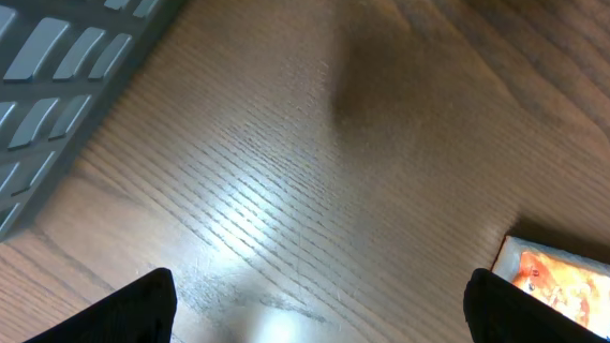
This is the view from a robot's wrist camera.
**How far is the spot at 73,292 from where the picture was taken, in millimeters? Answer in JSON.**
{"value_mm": 251}

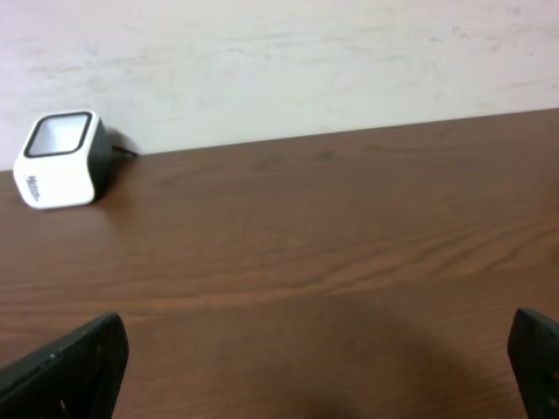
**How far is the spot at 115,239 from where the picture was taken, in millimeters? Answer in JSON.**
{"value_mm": 430}

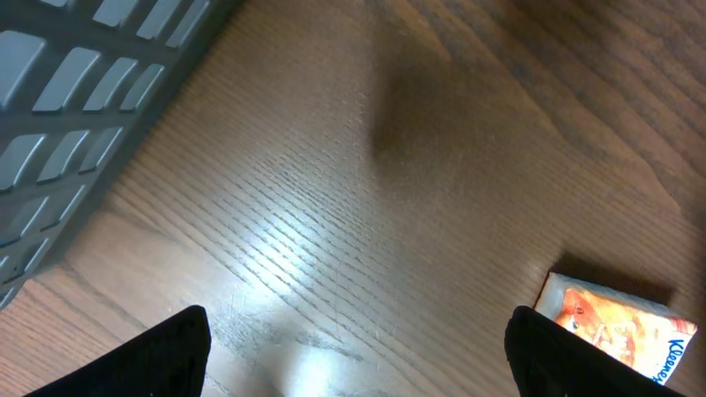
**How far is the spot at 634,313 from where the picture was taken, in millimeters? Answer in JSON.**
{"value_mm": 188}

